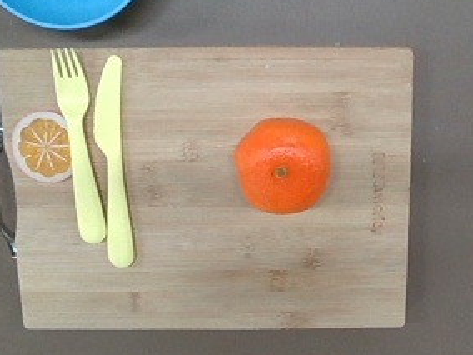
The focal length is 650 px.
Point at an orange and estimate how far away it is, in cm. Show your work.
Pixel: (285, 154)
Endpoints: (277, 117), (289, 211)
Span in the image = sqrt((289 - 277)^2 + (211 - 117)^2) = 95 px
Real span ≈ 7.1 cm
Distance from the camera = focal length * real span / span in the image = 650 * 7.1 / 95 = 48.6 cm
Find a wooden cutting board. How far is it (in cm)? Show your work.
Pixel: (222, 262)
Endpoints: (16, 189), (409, 186)
Span in the image = sqrt((409 - 16)^2 + (189 - 186)^2) = 393 px
Real span ≈ 32.0 cm
Distance from the camera = focal length * real span / span in the image = 650 * 32.0 / 393 = 52.9 cm
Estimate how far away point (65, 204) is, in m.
0.527
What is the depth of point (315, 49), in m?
0.507
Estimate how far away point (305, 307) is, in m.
0.550
